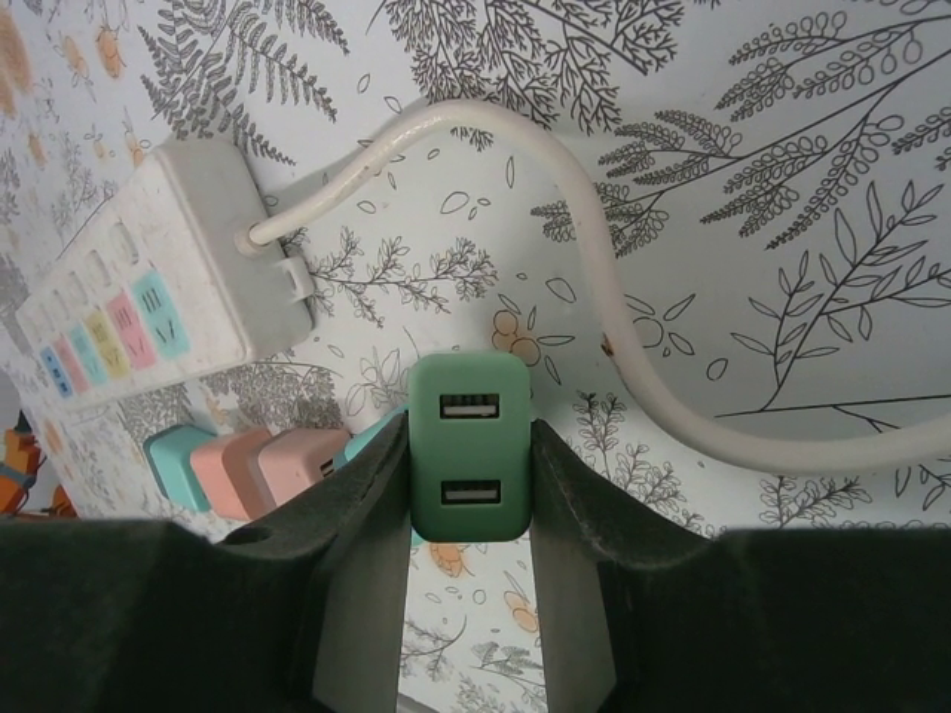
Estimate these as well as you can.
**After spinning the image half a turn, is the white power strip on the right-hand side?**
Yes.

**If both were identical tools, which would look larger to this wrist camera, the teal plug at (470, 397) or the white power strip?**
The teal plug.

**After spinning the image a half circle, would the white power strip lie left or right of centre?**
Right.

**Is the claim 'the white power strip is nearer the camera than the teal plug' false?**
Yes.

